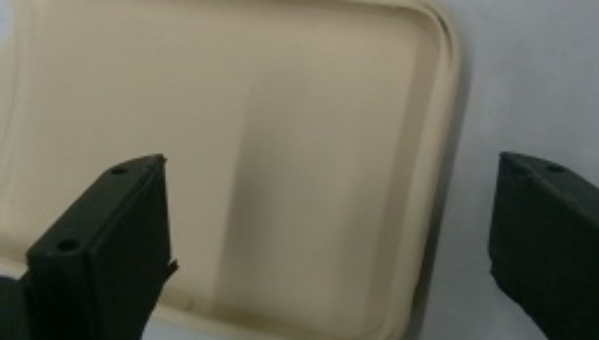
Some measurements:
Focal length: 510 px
Prompt: does the camera sit more than 24 cm from point (444, 71)
Write 1 for yes and 0 for no.
Response: 0

Prompt: Of point (558, 222) and point (411, 222), which one is farther from the camera?
Response: My answer is point (411, 222).

Prompt: Distance of point (161, 296) from the lens?
Response: That's 13.3 cm.

Prompt: Where along the depth axis is point (150, 57), counting from the camera?
Response: 13.1 cm, roughly.

Prompt: From this vantage point, how far off is point (127, 329)?
Response: Somewhere near 7.7 cm.

Prompt: point (19, 320) further than 4.4 cm from cam
Write 1 for yes and 0 for no.
Response: 1

Prompt: Judging from the image, how far is point (444, 71) from point (150, 57)?
Response: About 7.4 cm, straight-line.

Prompt: how far apart point (411, 222) and point (161, 296)
Response: Around 6.7 cm.

